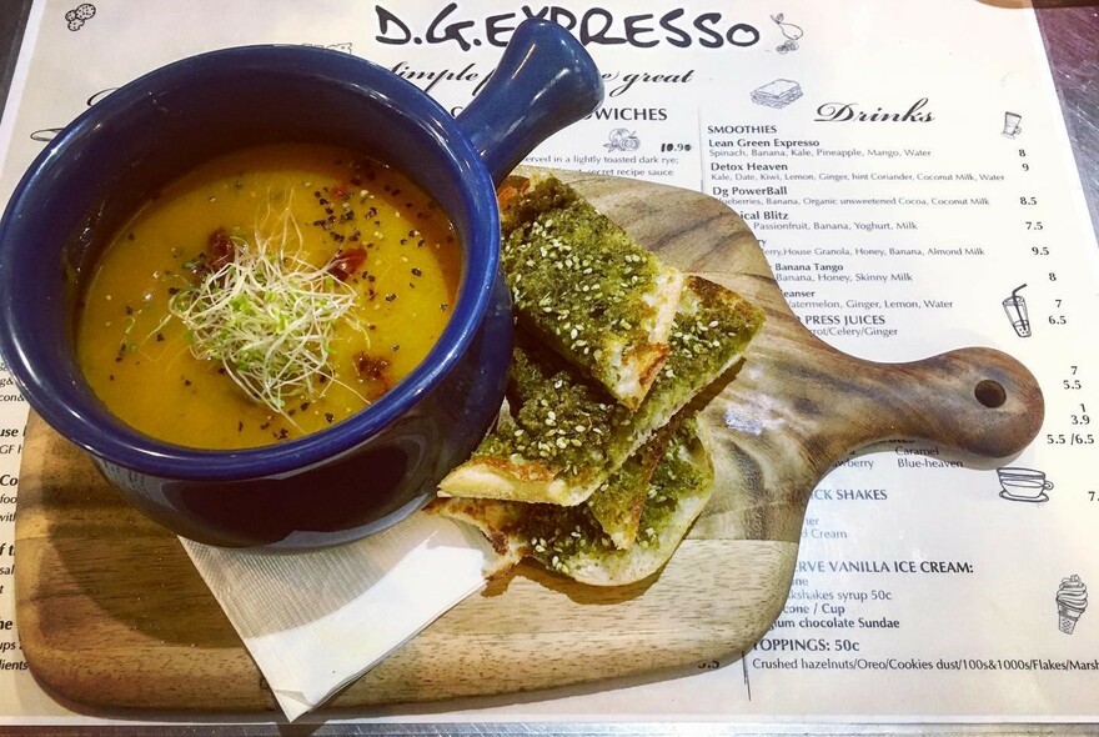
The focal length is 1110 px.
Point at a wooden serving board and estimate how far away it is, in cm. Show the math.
Pixel: (525, 622)
Edges: (30, 652), (1034, 382)
Size in the image = √((1034 - 30)² + (652 - 382)²) = 1040 px
Actual size ≈ 31.0 cm
Depth = focal length · actual size / size in the image = 1110 · 31.0 / 1040 = 33.1 cm
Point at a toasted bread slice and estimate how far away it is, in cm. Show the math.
Pixel: (587, 416)
Edges: (445, 494), (757, 309)
Size in the image = √((757 - 445)² + (494 - 309)²) = 363 px
Actual size ≈ 10.9 cm
Depth = focal length · actual size / size in the image = 1110 · 10.9 / 363 = 33.3 cm
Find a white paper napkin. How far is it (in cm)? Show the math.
Pixel: (341, 600)
Edges: (236, 630), (493, 557)
Size in the image = √((493 - 236)² + (630 - 557)²) = 267 px
Actual size ≈ 7.6 cm
Depth = focal length · actual size / size in the image = 1110 · 7.6 / 267 = 31.6 cm
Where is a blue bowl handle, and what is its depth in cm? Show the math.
Pixel: (531, 95)
Edges: (481, 159), (576, 40)
Size in the image = √((576 - 481)² + (159 - 40)²) = 152 px
Actual size ≈ 4.2 cm
Depth = focal length · actual size / size in the image = 1110 · 4.2 / 152 = 30.7 cm
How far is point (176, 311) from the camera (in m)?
0.298
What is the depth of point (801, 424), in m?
0.354
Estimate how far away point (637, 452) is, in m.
0.337
